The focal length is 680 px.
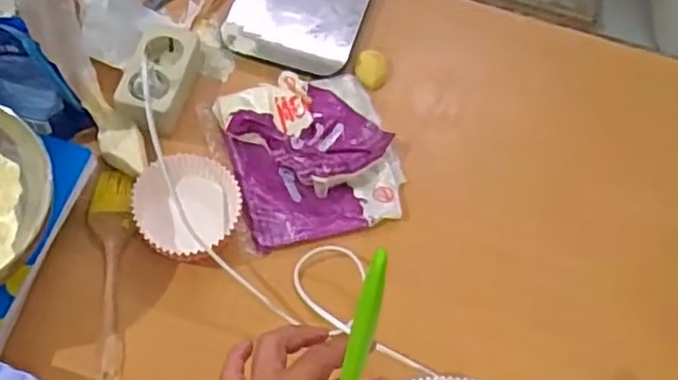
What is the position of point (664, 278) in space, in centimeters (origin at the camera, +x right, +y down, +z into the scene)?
(31.3, 8.5, 67.7)

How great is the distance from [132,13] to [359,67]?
24.1 centimetres

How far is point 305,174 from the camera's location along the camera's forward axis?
24.65 inches

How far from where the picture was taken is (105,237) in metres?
0.583

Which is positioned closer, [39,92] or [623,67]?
[39,92]

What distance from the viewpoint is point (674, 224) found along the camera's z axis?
68.4 centimetres

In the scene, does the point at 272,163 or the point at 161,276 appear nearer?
the point at 161,276

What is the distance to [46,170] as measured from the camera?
510mm

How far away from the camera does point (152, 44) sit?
66.6cm

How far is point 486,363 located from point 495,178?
0.203 metres

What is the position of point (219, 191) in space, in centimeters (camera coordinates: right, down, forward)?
(-10.8, 0.1, 61.2)

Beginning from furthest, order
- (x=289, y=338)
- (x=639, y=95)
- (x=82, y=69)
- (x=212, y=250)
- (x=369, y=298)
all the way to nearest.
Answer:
(x=639, y=95) > (x=82, y=69) > (x=212, y=250) > (x=289, y=338) > (x=369, y=298)

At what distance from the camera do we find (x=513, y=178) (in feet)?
2.547

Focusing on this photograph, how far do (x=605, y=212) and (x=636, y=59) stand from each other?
0.531 ft

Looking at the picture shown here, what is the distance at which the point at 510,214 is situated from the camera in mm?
773

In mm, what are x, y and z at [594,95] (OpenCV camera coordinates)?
(273, -101, 743)

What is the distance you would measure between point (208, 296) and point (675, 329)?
0.430 m

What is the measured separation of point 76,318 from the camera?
55.1 centimetres

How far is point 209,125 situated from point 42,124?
6.06 inches

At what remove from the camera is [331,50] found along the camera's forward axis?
0.712 metres

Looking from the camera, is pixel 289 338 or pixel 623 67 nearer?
pixel 289 338

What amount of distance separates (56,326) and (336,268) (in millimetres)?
237

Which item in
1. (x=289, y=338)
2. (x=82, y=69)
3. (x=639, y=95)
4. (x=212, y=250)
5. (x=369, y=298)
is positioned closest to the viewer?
(x=369, y=298)
